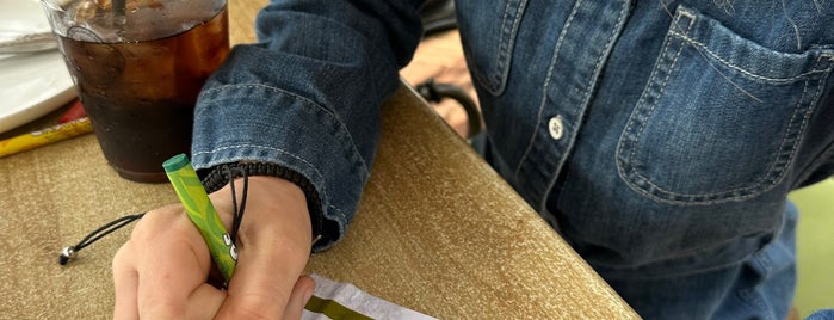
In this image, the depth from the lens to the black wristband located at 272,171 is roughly 57.5 cm.
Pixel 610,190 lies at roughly 68.3 cm from the camera.
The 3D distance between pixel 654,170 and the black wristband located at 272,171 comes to 23.4 cm.
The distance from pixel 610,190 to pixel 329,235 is 19.4 cm.
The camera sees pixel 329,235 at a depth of 59.0 cm.
